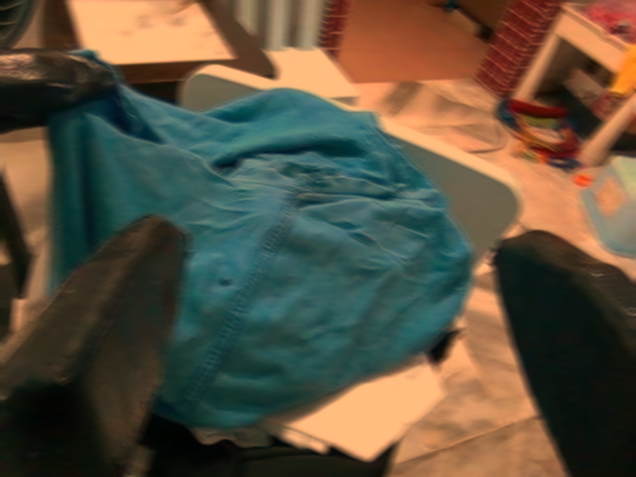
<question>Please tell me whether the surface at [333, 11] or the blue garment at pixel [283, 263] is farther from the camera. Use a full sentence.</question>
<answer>Comparing how far the surface at [333, 11] and the blue garment at pixel [283, 263] are from the camera, the farther is the surface at [333, 11].</answer>
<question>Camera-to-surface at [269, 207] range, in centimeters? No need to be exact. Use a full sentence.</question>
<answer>Relative to the camera, the surface at [269, 207] sits at a depth of 32 cm.</answer>
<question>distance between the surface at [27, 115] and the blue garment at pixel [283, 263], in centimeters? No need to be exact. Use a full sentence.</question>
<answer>As the crow flies, the surface at [27, 115] to the blue garment at pixel [283, 263] is 17 cm.</answer>
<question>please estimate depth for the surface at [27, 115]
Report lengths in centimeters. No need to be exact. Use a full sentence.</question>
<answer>The image puts the surface at [27, 115] at a depth of 26 cm.</answer>
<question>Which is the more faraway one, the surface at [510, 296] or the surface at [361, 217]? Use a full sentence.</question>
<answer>Of the surface at [510, 296] and the surface at [361, 217], the one sitting further away is the surface at [361, 217].</answer>
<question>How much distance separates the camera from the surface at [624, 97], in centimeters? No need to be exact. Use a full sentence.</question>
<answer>From where the picture was taken, the surface at [624, 97] is about 163 cm away.</answer>
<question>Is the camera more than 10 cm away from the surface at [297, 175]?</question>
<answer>yes</answer>
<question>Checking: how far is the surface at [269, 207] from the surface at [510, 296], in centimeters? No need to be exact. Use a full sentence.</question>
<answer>The surface at [269, 207] and the surface at [510, 296] sit about 23 cm from each other.</answer>
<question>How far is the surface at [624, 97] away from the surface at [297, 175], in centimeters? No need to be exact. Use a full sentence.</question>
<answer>The estimated distance from the surface at [297, 175] to the surface at [624, 97] is 170 cm.</answer>
